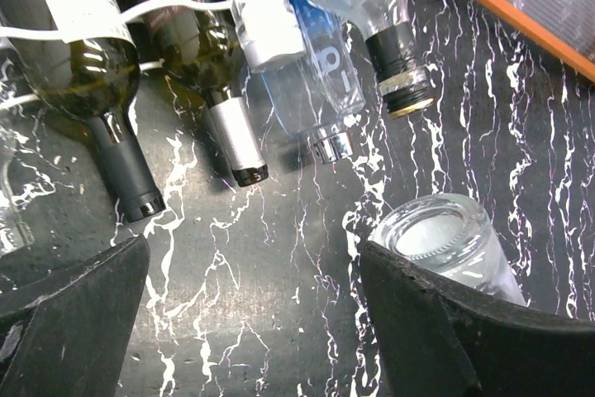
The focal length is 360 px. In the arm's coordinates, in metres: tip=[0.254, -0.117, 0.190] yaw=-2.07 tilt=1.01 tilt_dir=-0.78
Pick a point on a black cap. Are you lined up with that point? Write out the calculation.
Black cap: pixel (247, 177)
Spot straight below the gripper: (171, 236)
Gap right in the picture: about 0.048 m
Gap up in the picture: about 0.047 m
Picture right, in the arm's axes = (cos(yaw), sin(yaw)) = (cos(-2.07), sin(-2.07)) = (-0.479, -0.878)
Picture up, in the arm's axes = (-sin(yaw), cos(yaw)) = (0.878, -0.479)
Move = gap right * picture right + gap up * picture up = 0.048 * (-0.479, -0.878) + 0.047 * (0.878, -0.479) = (0.018, -0.065) m
Target = tip + move = (0.254, -0.117) + (0.018, -0.065) = (0.272, -0.182) m
Length of the move = sqrt(0.018^2 + (-0.065)^2) = 0.067 m
Lined up (within 0.02 m)? 0.067 >= 0.02, so no
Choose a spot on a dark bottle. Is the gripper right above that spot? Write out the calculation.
Dark bottle: pixel (194, 35)
Spot straight below the gripper: (171, 236)
Gap right in the picture: about -0.001 m
Gap up in the picture: about 0.145 m
Picture right, in the arm's axes = (cos(yaw), sin(yaw)) = (cos(-2.07), sin(-2.07)) = (-0.479, -0.878)
Picture up, in the arm's axes = (-sin(yaw), cos(yaw)) = (0.878, -0.479)
Move = gap right * picture right + gap up * picture up = -0.001 * (-0.479, -0.878) + 0.145 * (0.878, -0.479) = (0.128, -0.069) m
Target = tip + move = (0.254, -0.117) + (0.128, -0.069) = (0.382, -0.186) m
Length of the move = sqrt(0.128^2 + (-0.069)^2) = 0.145 m
Lined up (within 0.02 m)? 0.145 >= 0.02, so no
